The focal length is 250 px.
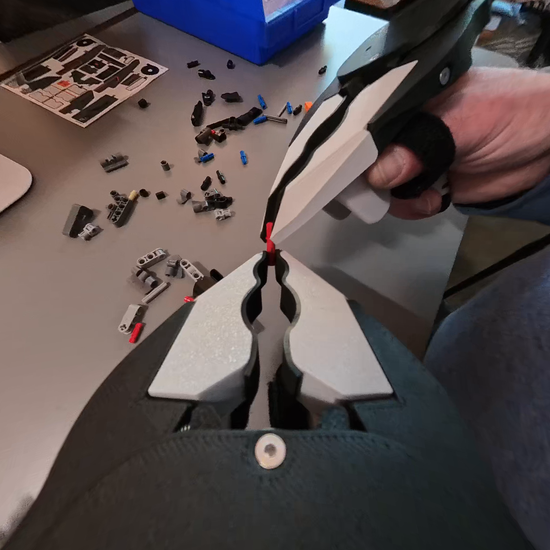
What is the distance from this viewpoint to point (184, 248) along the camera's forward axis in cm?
22.9

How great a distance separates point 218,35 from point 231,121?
0.581 ft

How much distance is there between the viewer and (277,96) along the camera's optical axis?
0.332m

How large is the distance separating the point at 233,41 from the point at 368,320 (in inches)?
17.59

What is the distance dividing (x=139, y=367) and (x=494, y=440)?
6.48 inches

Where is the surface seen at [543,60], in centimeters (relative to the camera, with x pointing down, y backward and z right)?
(-108.8, -129.7, 136.2)

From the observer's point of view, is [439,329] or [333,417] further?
[439,329]

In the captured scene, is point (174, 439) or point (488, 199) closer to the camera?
point (174, 439)

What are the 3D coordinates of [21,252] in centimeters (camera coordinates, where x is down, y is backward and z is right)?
(-2.0, -22.0, -22.8)

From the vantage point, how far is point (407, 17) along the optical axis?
140 millimetres

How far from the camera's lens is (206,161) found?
277 millimetres

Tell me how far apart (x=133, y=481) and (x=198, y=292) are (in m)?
0.145

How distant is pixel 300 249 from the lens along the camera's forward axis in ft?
0.766

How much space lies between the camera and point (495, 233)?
55.41 inches

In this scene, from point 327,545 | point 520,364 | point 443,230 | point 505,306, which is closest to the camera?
point 327,545

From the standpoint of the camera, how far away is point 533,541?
9.4cm

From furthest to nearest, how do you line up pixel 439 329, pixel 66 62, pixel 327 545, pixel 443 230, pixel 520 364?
pixel 66 62, pixel 443 230, pixel 439 329, pixel 520 364, pixel 327 545

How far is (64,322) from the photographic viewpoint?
19.5 cm

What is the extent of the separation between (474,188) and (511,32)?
185.9 centimetres

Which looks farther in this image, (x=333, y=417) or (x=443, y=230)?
(x=443, y=230)

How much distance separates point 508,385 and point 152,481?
165 millimetres

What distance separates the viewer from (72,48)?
36.0 cm

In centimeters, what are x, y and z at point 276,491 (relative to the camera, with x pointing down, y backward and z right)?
(3.8, -4.3, 0.0)
